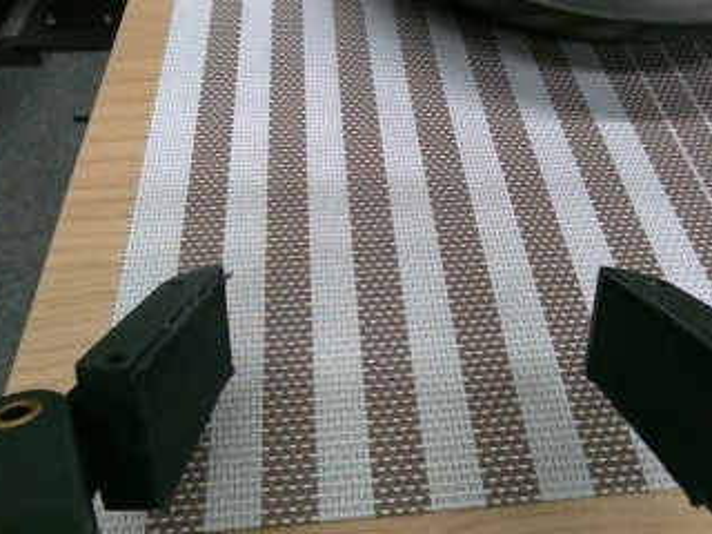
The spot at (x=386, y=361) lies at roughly 11 cm from the camera.
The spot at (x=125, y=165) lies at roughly 14 cm from the camera.
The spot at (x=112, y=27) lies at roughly 125 cm from the camera.
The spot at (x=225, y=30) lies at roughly 17 cm from the camera.
